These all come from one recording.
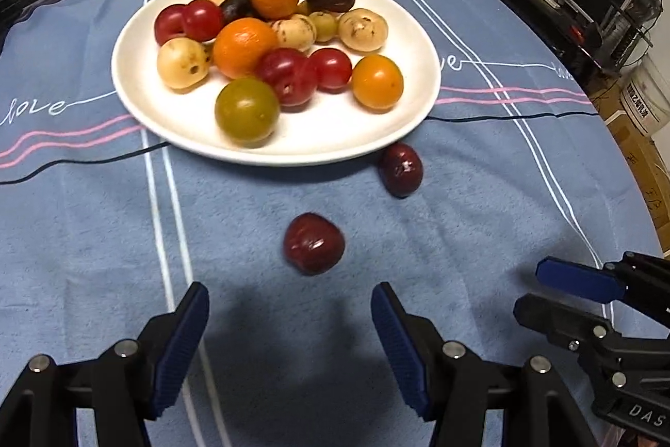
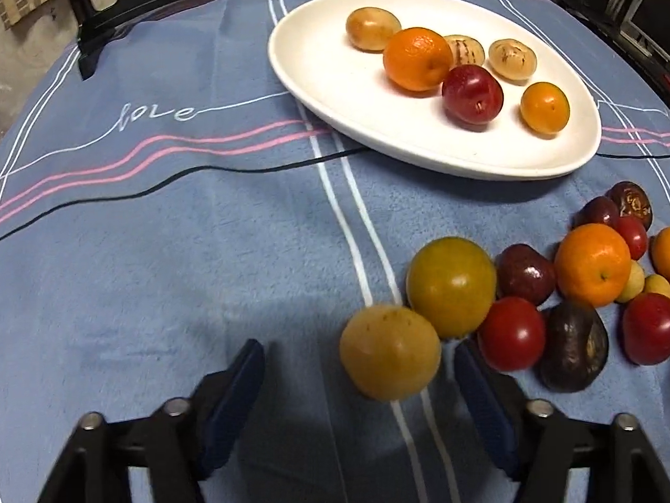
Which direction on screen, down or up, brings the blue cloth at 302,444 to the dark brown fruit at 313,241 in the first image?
up
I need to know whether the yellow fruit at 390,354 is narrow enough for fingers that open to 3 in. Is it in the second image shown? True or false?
True
